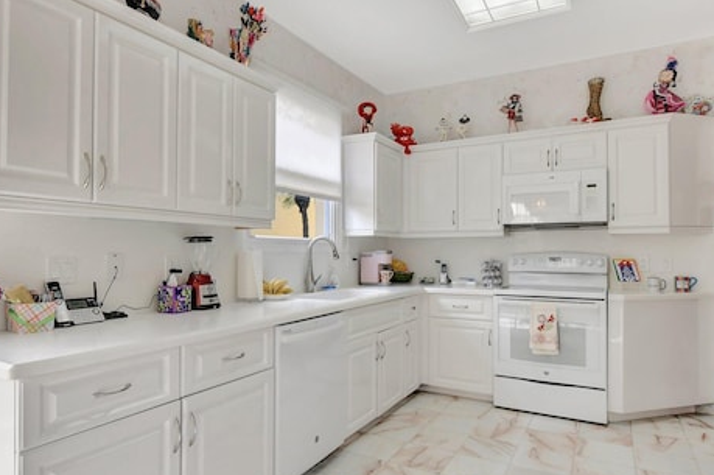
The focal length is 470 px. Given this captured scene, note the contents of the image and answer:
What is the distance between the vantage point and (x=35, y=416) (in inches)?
50.3

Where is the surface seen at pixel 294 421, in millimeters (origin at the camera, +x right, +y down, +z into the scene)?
(-315, 930, 2324)

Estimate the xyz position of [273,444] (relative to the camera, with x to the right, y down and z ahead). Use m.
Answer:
(-0.40, 0.99, 2.18)

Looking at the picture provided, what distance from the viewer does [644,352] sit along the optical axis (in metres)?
3.33

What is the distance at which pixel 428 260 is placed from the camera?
4.58m

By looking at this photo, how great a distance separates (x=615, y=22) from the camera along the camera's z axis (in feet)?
11.1

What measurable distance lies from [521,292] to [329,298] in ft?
4.99

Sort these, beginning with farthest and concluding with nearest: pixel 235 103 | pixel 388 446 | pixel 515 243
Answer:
pixel 515 243
pixel 388 446
pixel 235 103

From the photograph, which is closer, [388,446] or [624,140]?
[388,446]

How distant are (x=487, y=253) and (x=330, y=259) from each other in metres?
1.48

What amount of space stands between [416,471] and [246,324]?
1.36 m

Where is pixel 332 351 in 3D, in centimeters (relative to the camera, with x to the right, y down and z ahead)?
(-14, 65, 264)

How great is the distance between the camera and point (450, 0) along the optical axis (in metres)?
3.01

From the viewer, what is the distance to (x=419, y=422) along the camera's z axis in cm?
330

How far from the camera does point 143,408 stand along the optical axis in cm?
158

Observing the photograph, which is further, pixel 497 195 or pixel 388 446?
pixel 497 195

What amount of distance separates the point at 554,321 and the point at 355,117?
2.42 meters

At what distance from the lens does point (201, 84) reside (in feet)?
7.33

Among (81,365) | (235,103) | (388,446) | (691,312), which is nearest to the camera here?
(81,365)

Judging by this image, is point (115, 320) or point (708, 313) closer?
point (115, 320)

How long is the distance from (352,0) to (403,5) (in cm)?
34

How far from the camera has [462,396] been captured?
12.6 feet

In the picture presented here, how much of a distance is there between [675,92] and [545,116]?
0.96 m
